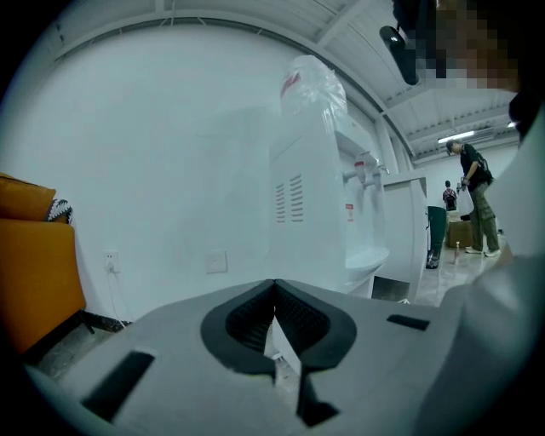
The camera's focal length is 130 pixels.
Let me know the depth of the surface at (x=326, y=274). Use a full sentence. The depth of the surface at (x=326, y=274) is 9.5 inches.
Can you tell how far the surface at (x=323, y=177) is from the camera? Use a full sentence. The camera is separated from the surface at (x=323, y=177) by 9.8 inches.
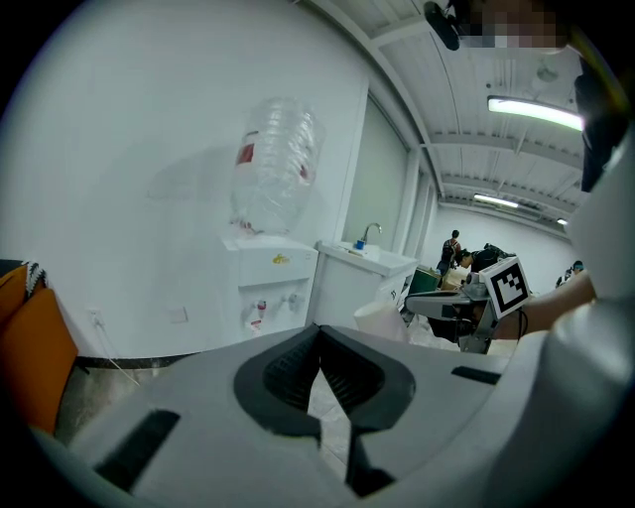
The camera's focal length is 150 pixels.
Let me know the depth of the surface at (x=222, y=303). Use a full sentence. The depth of the surface at (x=222, y=303) is 16.6 inches.
Can you tell how far the surface at (x=426, y=160) is from the camera? Use a full sentence. The camera is separated from the surface at (x=426, y=160) by 94.5 inches.
